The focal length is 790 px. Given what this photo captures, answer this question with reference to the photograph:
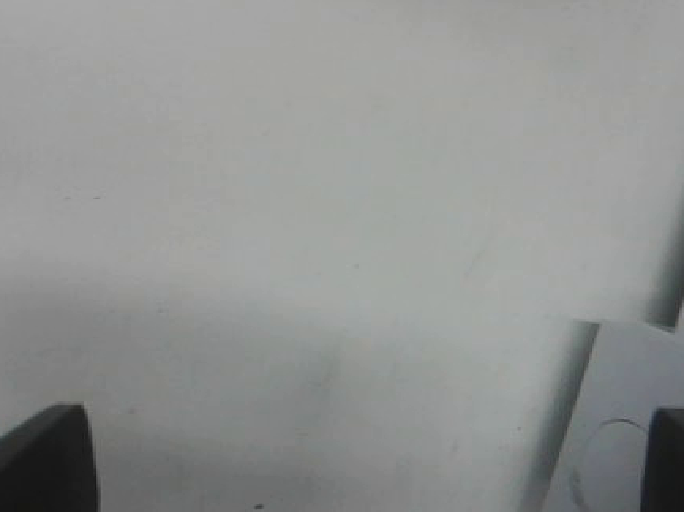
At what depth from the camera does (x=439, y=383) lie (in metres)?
0.27

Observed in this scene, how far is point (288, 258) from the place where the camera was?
24.3 cm

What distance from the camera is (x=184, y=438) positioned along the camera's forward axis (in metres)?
0.24

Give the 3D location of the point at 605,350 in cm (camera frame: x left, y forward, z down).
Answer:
(-9.4, 27.9, 3.4)

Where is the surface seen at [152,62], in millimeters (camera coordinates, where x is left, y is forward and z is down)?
(51, 217, -53)

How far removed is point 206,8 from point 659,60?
0.16 m

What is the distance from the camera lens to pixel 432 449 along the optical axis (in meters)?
0.28

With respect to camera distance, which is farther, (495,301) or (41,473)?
(495,301)

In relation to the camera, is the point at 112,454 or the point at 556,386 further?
the point at 556,386

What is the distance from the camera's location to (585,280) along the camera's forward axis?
0.29 m

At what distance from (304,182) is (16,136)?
0.08m

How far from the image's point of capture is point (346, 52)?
9.30 inches

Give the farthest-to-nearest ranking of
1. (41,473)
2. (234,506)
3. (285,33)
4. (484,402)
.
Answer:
(484,402) → (234,506) → (285,33) → (41,473)

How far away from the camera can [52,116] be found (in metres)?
0.21

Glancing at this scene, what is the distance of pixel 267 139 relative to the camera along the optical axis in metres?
0.23

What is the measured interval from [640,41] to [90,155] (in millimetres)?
187

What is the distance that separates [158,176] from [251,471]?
9.8 cm

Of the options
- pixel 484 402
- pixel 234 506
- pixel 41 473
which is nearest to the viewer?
pixel 41 473

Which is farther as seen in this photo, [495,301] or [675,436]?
[495,301]

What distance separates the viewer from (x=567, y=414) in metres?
0.29

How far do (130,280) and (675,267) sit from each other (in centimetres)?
20.1

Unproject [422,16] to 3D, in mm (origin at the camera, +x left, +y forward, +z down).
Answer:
(-25, 243, -74)

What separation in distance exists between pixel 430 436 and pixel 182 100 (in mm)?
141
